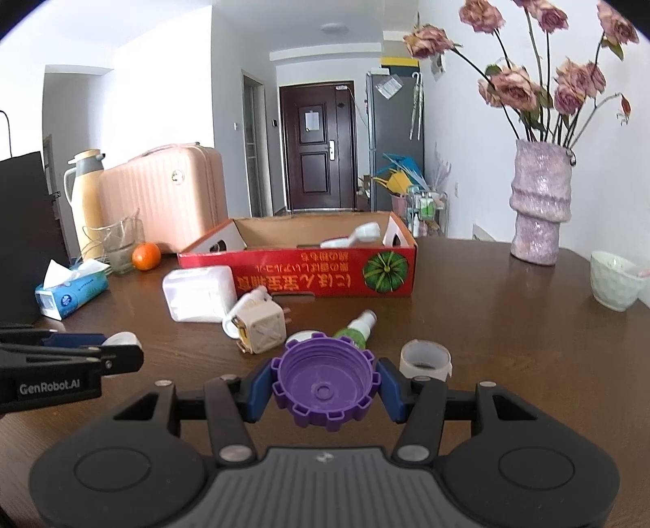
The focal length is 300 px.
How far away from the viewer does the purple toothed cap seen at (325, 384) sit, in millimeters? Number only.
134
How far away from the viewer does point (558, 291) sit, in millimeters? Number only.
385
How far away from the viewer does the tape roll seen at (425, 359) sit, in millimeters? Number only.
251
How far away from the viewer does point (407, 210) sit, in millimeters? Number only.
2246
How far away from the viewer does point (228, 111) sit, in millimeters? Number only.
2639
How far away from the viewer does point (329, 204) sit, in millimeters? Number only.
4733
